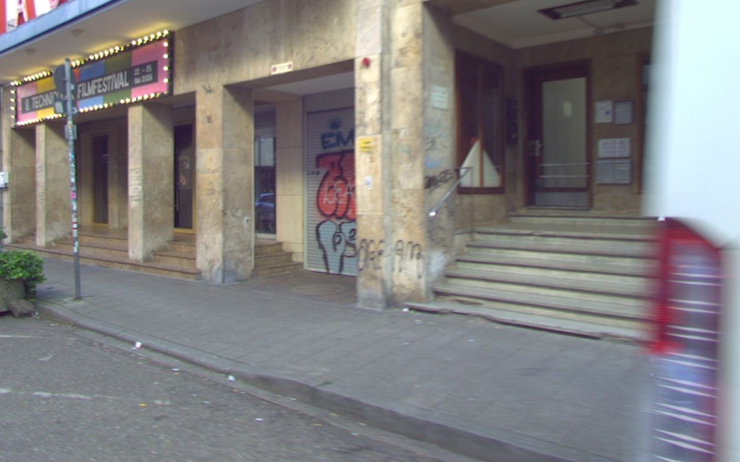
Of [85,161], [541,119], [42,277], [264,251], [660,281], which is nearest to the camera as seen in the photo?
[660,281]

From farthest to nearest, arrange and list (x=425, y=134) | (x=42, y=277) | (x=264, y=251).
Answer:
(x=264, y=251), (x=42, y=277), (x=425, y=134)

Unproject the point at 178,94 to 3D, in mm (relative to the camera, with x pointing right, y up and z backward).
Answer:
(-3114, 2157, -9243)

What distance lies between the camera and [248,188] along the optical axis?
29.7ft

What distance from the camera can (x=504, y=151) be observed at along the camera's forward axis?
869cm

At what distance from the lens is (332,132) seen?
9584mm

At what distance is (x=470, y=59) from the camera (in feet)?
25.9

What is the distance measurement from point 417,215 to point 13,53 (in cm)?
902

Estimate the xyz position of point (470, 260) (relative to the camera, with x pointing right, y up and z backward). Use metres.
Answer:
(1.18, -0.33, -7.14)

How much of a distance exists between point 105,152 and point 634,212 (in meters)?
13.6

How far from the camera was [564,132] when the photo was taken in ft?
36.7

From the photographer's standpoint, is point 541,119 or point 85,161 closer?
point 541,119

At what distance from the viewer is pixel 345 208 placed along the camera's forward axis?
31.1ft

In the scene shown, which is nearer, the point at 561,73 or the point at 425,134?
the point at 425,134

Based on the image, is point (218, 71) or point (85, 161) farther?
point (85, 161)

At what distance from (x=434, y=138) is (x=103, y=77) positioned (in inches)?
285

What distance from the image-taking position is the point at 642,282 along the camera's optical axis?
236 inches

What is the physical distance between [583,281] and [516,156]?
10.4ft

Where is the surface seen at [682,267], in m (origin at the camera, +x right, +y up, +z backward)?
(2.58, -0.28, -5.10)

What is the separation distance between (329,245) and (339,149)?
1.54m

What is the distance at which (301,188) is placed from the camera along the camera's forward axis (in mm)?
10034

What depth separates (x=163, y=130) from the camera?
33.9 feet

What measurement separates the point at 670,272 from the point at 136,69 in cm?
867
